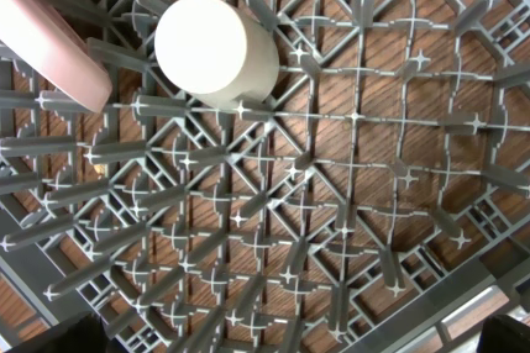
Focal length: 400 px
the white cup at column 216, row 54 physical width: 5.7 cm.
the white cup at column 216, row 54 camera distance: 23.9 cm.
